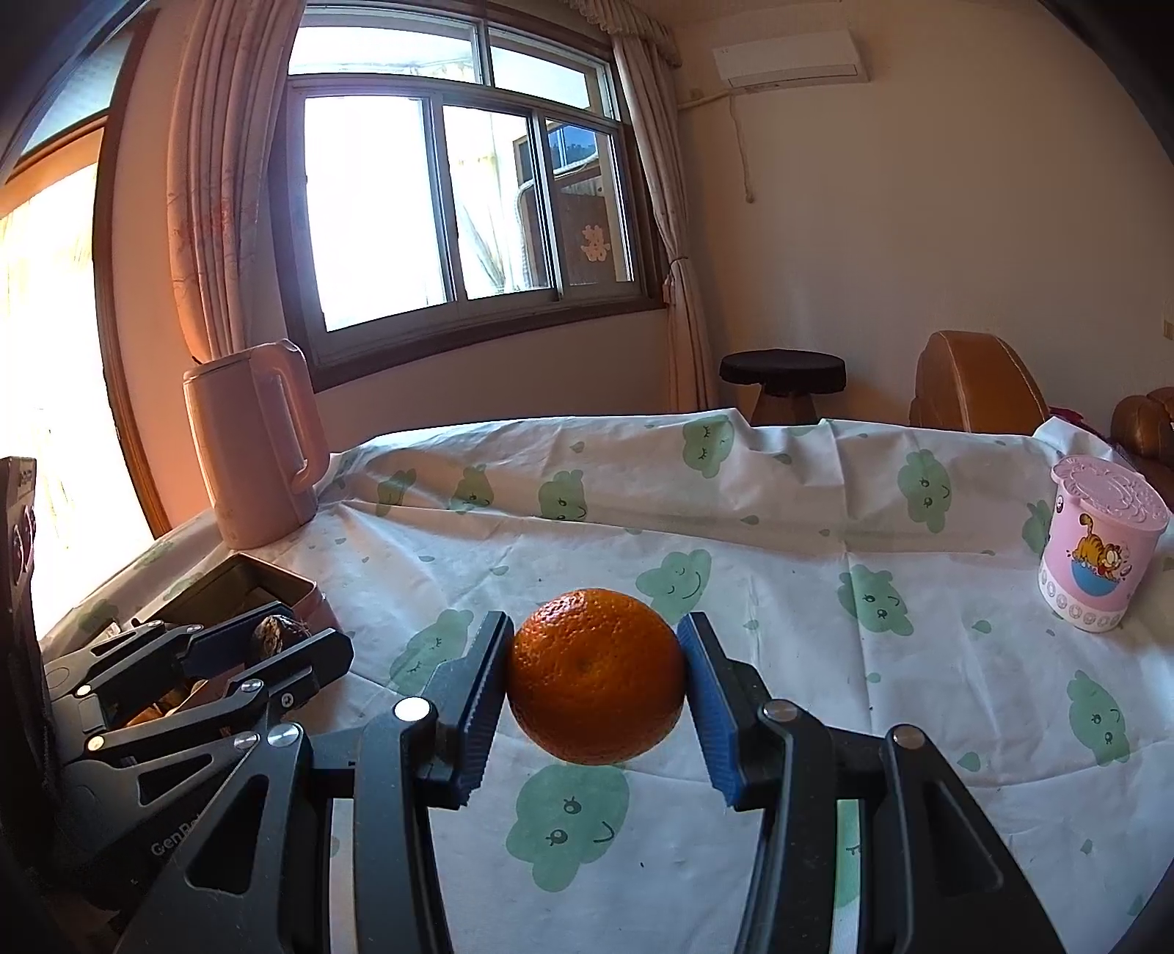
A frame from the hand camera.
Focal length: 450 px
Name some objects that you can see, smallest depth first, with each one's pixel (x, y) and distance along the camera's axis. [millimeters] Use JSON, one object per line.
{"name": "pink electric kettle", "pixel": [258, 434], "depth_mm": 382}
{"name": "black round stool", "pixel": [788, 379], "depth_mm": 1743}

